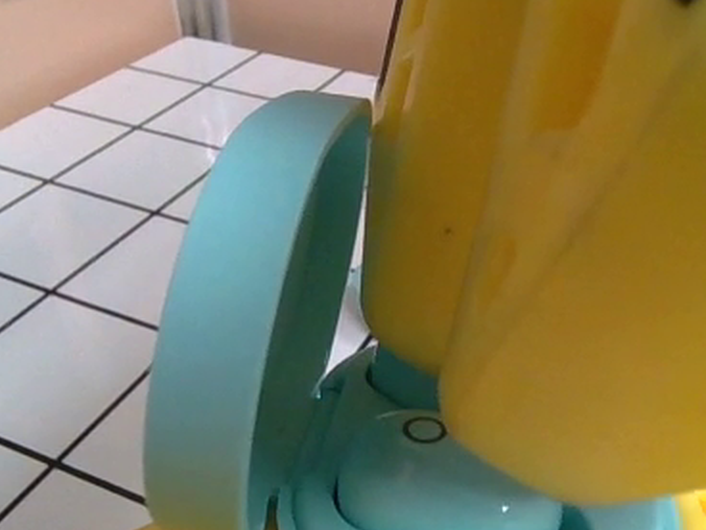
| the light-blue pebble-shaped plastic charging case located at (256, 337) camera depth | 5.4 centimetres. |
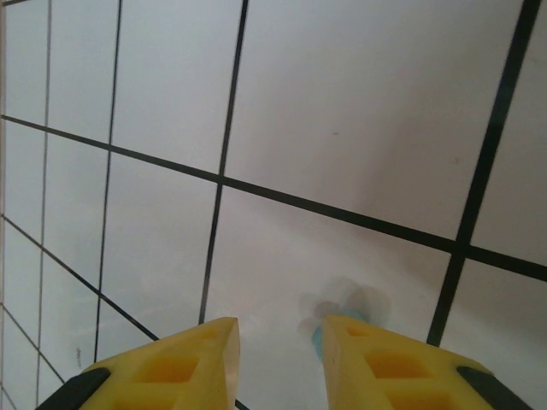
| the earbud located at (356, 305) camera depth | 11.8 centimetres. |
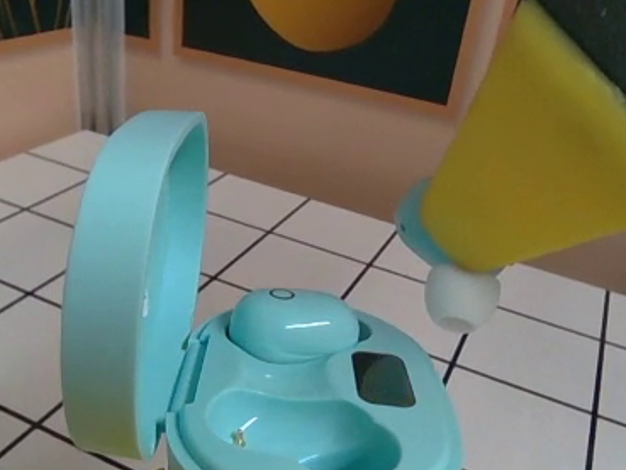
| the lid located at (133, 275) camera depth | 6.5 centimetres. |
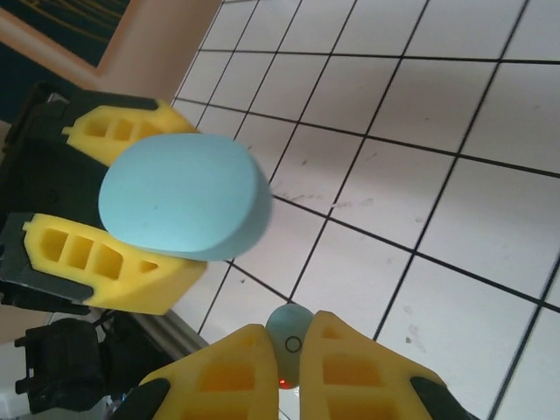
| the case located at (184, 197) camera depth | 10.4 centimetres. |
